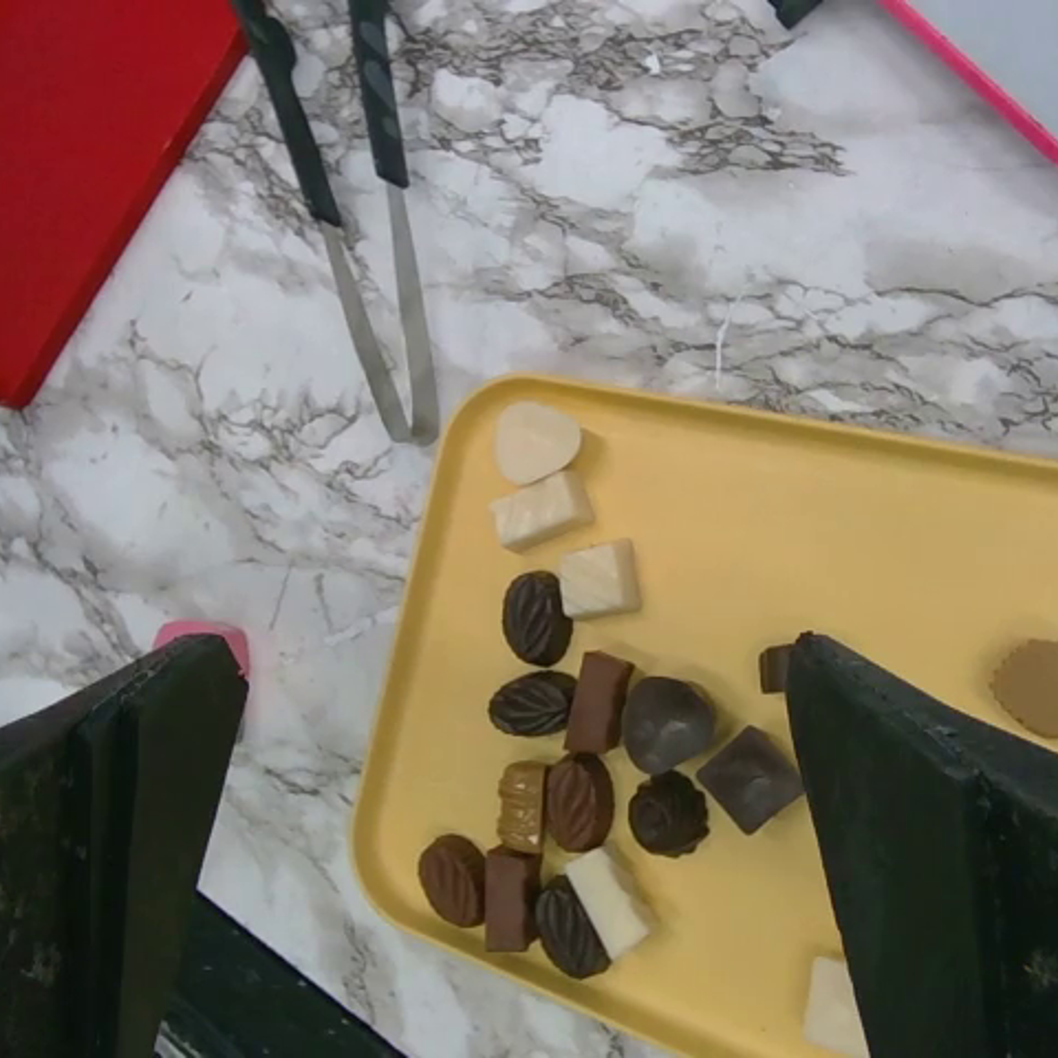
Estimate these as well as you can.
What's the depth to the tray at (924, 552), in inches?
12.4 inches.
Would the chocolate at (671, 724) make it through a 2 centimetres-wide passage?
No.
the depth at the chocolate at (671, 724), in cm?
32.3 centimetres.
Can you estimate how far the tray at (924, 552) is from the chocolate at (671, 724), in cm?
10.1 centimetres.
